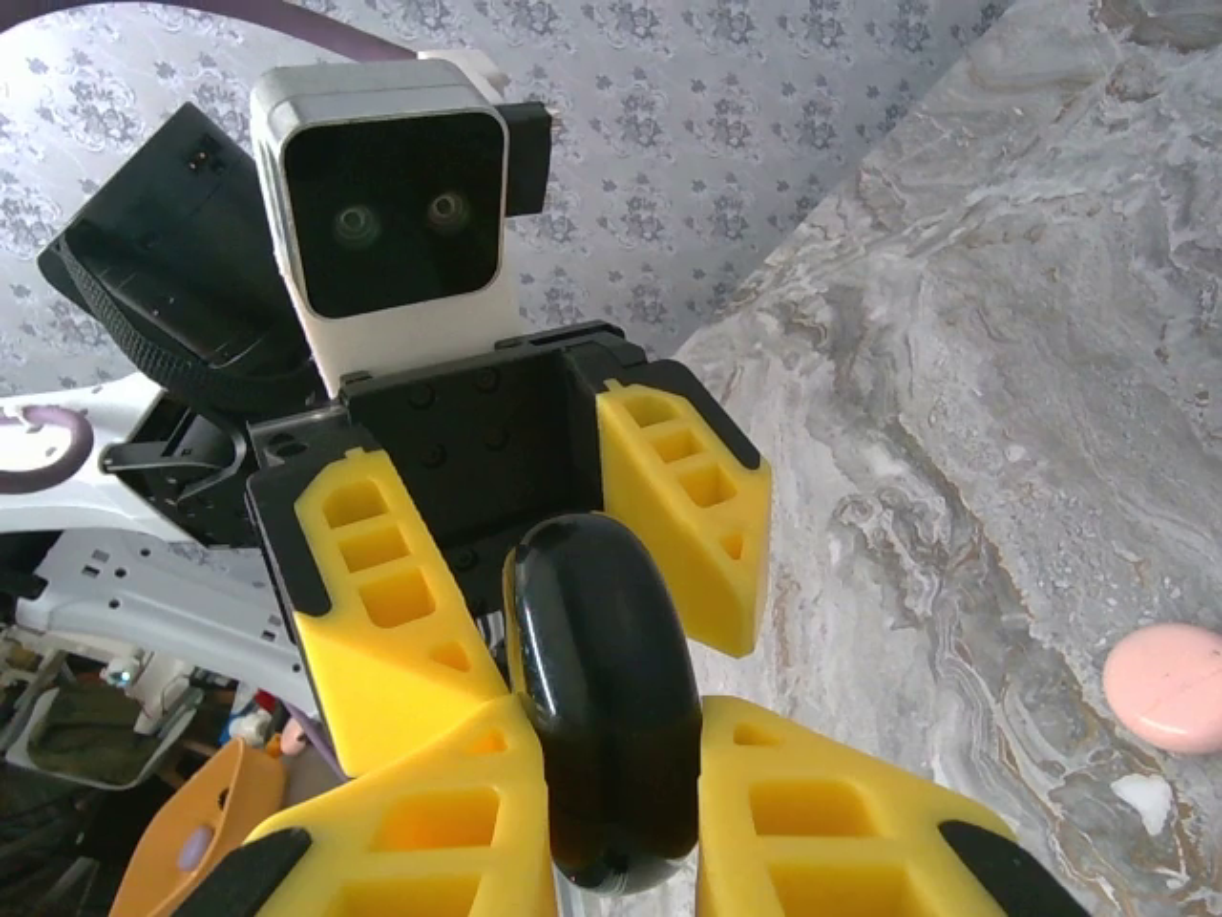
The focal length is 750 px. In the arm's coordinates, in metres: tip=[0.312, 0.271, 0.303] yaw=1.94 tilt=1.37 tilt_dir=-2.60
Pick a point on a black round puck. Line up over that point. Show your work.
Black round puck: pixel (602, 688)
Where the gripper would land: (622, 741)
Gap right in the image ≈ 0.011 m (as if seen from straight overhead; perspective puts the point's pixel left of the landing spot)
Gap up in the image ≈ -0.003 m
Image right, in the arm's axes = (cos(yaw), sin(yaw)) = (cos(1.94), sin(1.94)) = (-0.361, 0.933)
Image up, in the arm's axes = (-sin(yaw), cos(yaw)) = (-0.933, -0.361)
Move = gap right × image right + gap up × image up = 0.011 × (-0.361, 0.933) + (-0.003) × (-0.933, -0.361) = (-0.001, 0.011) m
Goal = tip + move = (0.312, 0.271) + (-0.001, 0.011) = (0.311, 0.282) m
Length of the move = √((-0.001)² + 0.011²) = 0.011 m
Already lined up (within 0.02 m)? 0.011 < 0.02, so yes
